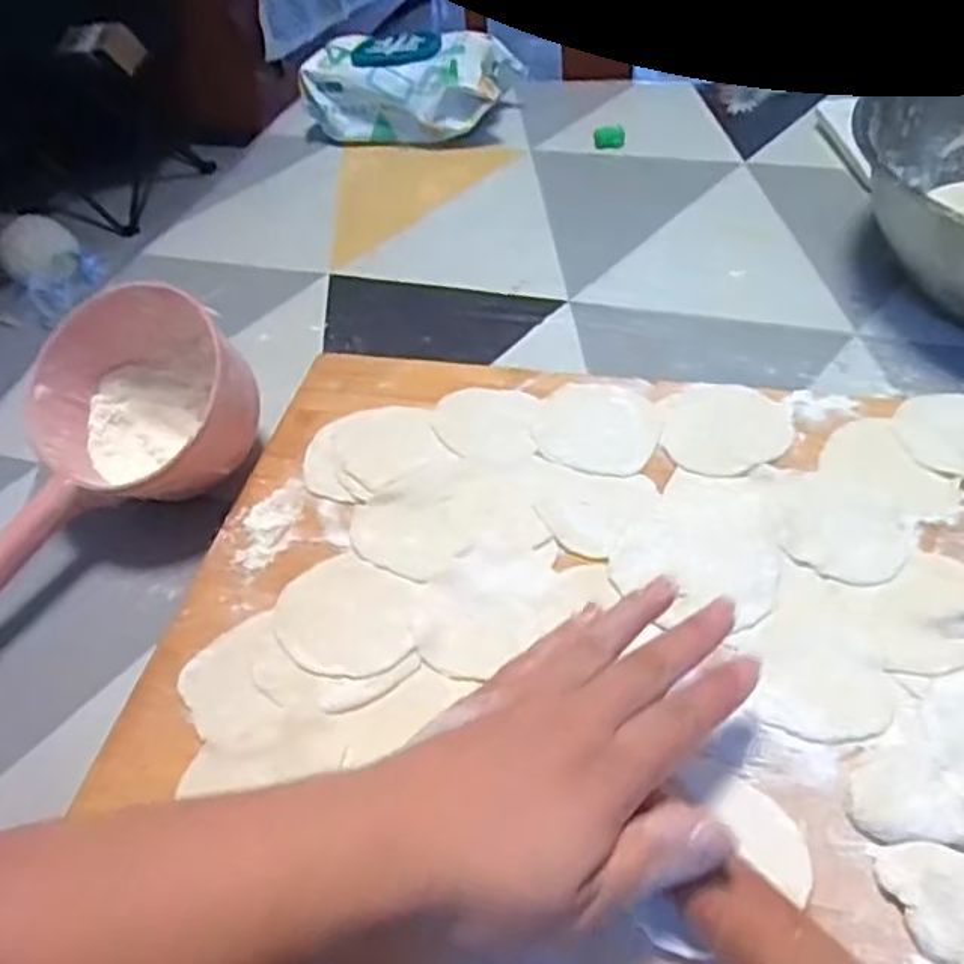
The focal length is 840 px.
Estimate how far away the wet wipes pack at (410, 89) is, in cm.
79.0
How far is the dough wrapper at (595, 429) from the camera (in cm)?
47.1
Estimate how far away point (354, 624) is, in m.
0.396
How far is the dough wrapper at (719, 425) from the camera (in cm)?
45.9
